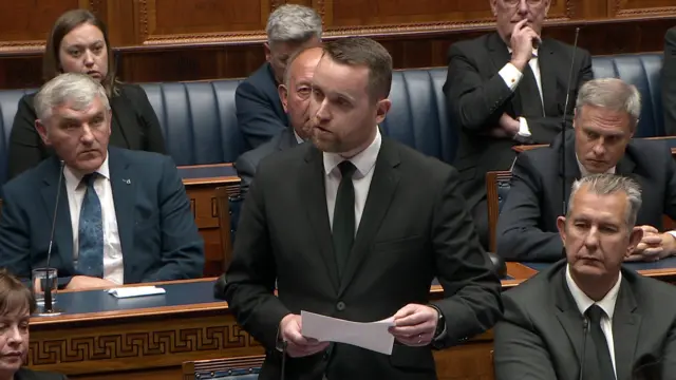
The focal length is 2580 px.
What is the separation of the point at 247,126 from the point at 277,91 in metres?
0.19

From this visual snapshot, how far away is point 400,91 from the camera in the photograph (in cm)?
1062

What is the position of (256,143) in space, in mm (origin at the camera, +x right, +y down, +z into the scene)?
(-310, -178, 9773)

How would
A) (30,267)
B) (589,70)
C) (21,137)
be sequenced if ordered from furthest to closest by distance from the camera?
1. (589,70)
2. (21,137)
3. (30,267)

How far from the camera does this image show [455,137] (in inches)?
418

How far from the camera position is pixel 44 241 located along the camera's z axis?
7070 millimetres

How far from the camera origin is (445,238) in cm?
471

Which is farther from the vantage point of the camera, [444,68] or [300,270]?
[444,68]

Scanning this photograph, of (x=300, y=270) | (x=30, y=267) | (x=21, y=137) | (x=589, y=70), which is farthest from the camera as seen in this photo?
(x=589, y=70)

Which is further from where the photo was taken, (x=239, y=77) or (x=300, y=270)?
(x=239, y=77)

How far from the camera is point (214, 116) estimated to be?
1037cm

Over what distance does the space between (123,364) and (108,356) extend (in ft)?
0.13

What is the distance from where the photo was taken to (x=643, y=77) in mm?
11094

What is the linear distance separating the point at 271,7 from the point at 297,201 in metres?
6.53

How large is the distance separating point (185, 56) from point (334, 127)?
6.51 m

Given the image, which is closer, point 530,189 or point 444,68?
point 530,189

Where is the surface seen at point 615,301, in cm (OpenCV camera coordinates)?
(60, 24, 562)

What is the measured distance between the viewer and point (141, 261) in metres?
7.17

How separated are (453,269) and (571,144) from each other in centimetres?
292

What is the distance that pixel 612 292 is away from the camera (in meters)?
5.62

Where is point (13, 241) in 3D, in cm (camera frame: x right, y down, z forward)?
(-89, 14, 708)

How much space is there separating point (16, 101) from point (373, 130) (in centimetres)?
516

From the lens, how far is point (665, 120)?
35.1ft
